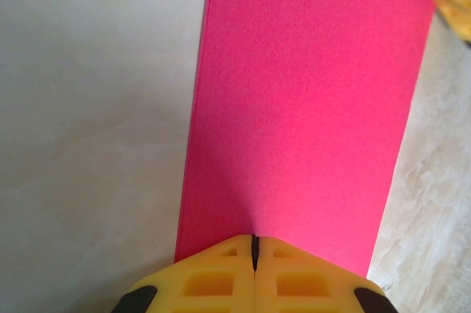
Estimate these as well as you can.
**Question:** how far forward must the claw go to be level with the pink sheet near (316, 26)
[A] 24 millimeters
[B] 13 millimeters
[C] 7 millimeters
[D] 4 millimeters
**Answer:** A

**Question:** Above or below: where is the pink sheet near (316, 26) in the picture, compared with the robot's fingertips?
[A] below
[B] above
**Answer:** B

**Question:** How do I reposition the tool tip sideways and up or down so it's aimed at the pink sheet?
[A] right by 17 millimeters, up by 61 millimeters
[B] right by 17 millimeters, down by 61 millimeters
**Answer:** A

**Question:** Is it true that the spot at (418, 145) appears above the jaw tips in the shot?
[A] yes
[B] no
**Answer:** A

